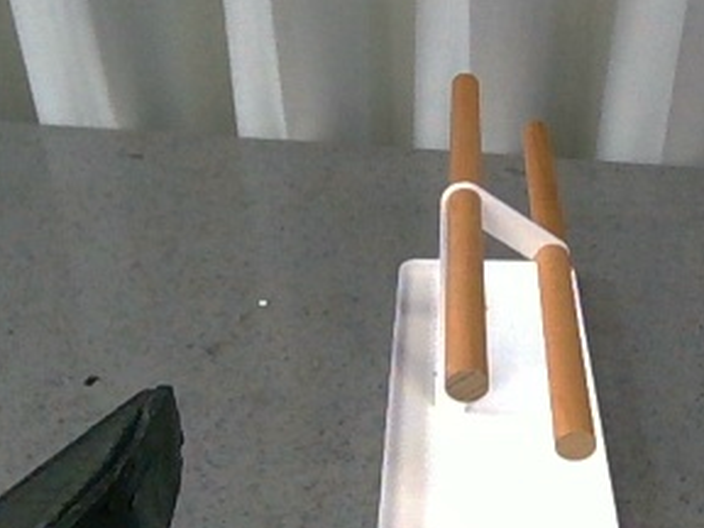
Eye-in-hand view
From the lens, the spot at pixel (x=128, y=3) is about 74 centimetres away.
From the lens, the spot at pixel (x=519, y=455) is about 47 centimetres away.
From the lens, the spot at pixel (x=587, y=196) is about 68 centimetres away.
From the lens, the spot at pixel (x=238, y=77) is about 74 centimetres away.
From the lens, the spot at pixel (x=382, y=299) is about 59 centimetres away.
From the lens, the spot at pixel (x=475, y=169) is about 44 centimetres away.
